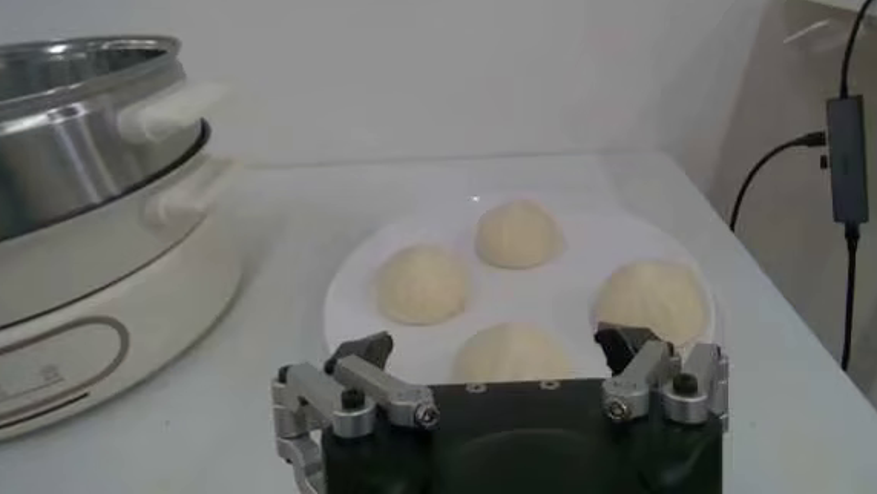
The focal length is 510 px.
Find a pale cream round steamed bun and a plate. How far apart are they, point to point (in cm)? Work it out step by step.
Pale cream round steamed bun: pixel (422, 279), depth ≈ 43.3 cm
Plate: pixel (545, 296), depth ≈ 43.9 cm
Gap across the image ≈ 10.7 cm
Depth gap = 43.9 - 43.3 = 0.6 cm
Distance = √(gap across the image² + depth gap²) = √(10.7² + 0.6²) = 10.7 cm
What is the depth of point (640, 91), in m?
0.69
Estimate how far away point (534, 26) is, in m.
0.64
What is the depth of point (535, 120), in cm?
71.1
